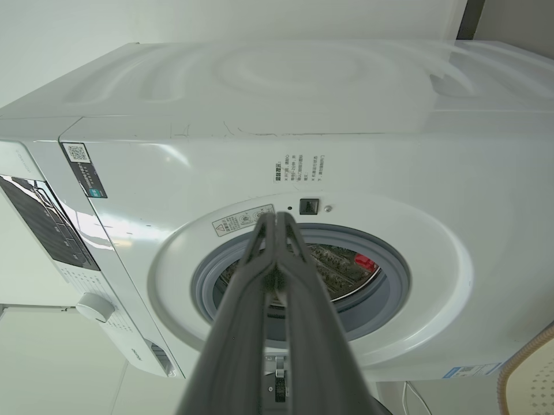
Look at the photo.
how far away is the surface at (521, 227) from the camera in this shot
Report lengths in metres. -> 0.337m
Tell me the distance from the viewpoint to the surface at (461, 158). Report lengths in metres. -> 0.274m
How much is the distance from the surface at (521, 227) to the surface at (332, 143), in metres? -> 0.266m
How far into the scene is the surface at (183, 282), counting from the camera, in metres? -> 0.429m
